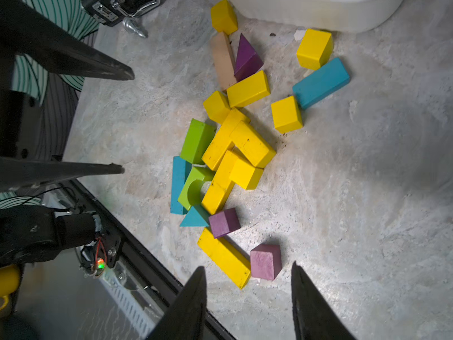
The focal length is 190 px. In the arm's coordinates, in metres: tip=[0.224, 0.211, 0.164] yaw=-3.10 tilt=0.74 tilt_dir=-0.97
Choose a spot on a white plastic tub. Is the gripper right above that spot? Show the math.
White plastic tub: at (346, 16)
Spot straight below the gripper: (301, 229)
Offset right in the picture ≈ 0.061 m
Offset up in the picture ≈ 0.213 m
Picture right, in the arm's axes = (cos(yaw), sin(yaw)) = (cos(-3.10), sin(-3.10)) = (-0.999, -0.042)
Picture up, in the arm's axes = (-sin(yaw), cos(yaw)) = (0.042, -0.999)
Move = offset right × picture right + offset up × picture up = 0.061 × (-0.999, -0.042) + 0.213 × (0.042, -0.999) = (-0.052, -0.215) m
New position = tip + move = (0.224, 0.211) + (-0.052, -0.215) = (0.172, -0.004) m
Length of the move = √((-0.052)² + (-0.215)²) = 0.221 m
Lined up (within 0.02 m)? 0.221 ≥ 0.02, so no
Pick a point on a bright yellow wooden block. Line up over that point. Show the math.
Bright yellow wooden block: at (221, 252)
Spot straight below the gripper: (301, 229)
Offset right in the picture ≈ -0.110 m
Offset up in the picture ≈ -0.035 m
Picture right, in the arm's axes = (cos(yaw), sin(yaw)) = (cos(-3.10), sin(-3.10)) = (-0.999, -0.042)
Picture up, in the arm's axes = (-sin(yaw), cos(yaw)) = (0.042, -0.999)
Move = offset right × picture right + offset up × picture up = -0.110 × (-0.999, -0.042) + (-0.035) × (0.042, -0.999) = (0.108, 0.040) m
New position = tip + move = (0.224, 0.211) + (0.108, 0.040) = (0.332, 0.251) m
Length of the move = √(0.108² + 0.040²) = 0.115 m
Lined up already (within 0.02 m)? 0.115 ≥ 0.02, so no
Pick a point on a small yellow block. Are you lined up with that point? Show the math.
Small yellow block: at (316, 48)
Spot straight below the gripper: (301, 229)
Offset right in the picture ≈ 0.029 m
Offset up in the picture ≈ 0.198 m
Picture right, in the arm's axes = (cos(yaw), sin(yaw)) = (cos(-3.10), sin(-3.10)) = (-0.999, -0.042)
Picture up, in the arm's axes = (-sin(yaw), cos(yaw)) = (0.042, -0.999)
Move = offset right × picture right + offset up × picture up = 0.029 × (-0.999, -0.042) + 0.198 × (0.042, -0.999) = (-0.021, -0.199) m
New position = tip + move = (0.224, 0.211) + (-0.021, -0.199) = (0.203, 0.012) m
Length of the move = √((-0.021)² + (-0.199)²) = 0.200 m
Lined up (within 0.02 m)? 0.200 ≥ 0.02, so no
